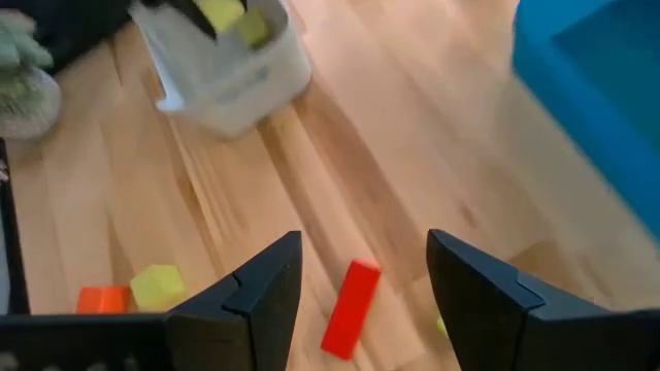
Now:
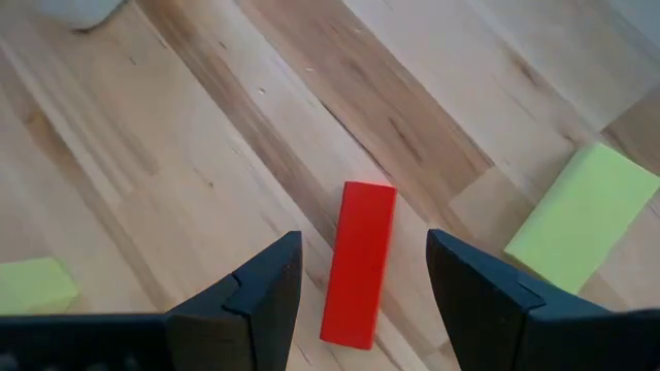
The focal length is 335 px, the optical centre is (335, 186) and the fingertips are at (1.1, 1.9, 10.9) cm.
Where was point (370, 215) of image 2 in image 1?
[362, 282]
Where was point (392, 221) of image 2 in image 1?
[375, 288]
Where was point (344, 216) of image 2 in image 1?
[348, 279]
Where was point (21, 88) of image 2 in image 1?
[182, 166]
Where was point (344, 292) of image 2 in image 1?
[339, 322]
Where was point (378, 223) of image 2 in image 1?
[367, 285]
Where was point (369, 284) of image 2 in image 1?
[356, 320]
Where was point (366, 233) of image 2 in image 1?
[358, 291]
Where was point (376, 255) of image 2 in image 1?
[361, 305]
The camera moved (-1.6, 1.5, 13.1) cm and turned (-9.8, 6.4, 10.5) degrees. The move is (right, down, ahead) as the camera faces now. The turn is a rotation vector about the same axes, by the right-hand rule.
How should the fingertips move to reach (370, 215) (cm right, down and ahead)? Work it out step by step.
Match in image 1: (362, 282)
Lens distortion: small
Without the rotation = (362, 282) rotated by (9.8, -6.4, -10.5) degrees = (336, 219)
Disparity in x = 336 - 370 = -34 px
Pixels from centre = 336 - 335 = 1 px
Depth = (focal length · move right - pixels from centre · move ahead) / disparity = (335 · (-1.6) - 1 · 13.1) / (-34) = (-536 - 13.1) / (-34) = -549.1 / (-34) = 16.2 cm
Right of the camera = (x - centre x) · depth / focal length = (370 - 335) · 16.2 / 335 = 1.7 cm
Down from the camera = (y - centre y) · depth / focal length = (215 - 186) · 16.2 / 335 = 1.4 cm
Offset = (right, down, depth) - fingertips = (1.7, 1.4, 16.2) - (1.1, 1.9, 10.9) = (0.6, -0.5, 5.3) cm
Between the fingers? no
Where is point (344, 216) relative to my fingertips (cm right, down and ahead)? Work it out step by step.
Match in image 1: (348, 279)
Lens distortion: small
Without the rotation = (348, 279) rotated by (9.8, -6.4, -10.5) degrees = (322, 219)
Disparity in x = 322 - 344 = -22 px
Pixels from centre = 322 - 335 = -13 px
Depth = (focal length · move right - pixels from centre · move ahead) / disparity = (335 · (-1.6) - (-13) · 13.1) / (-22) = (-536 - (-170.3)) / (-22) = -365.7 / (-22) = 16.6 cm
Right of the camera = (x - centre x) · depth / focal length = (344 - 335) · 16.6 / 335 = 0.4 cm
Down from the camera = (y - centre y) · depth / focal length = (216 - 186) · 16.6 / 335 = 1.5 cm
Offset = (right, down, depth) - fingertips = (0.4, 1.5, 16.6) - (1.1, 1.9, 10.9) = (-0.7, -0.4, 5.7) cm
Between the fingers? no
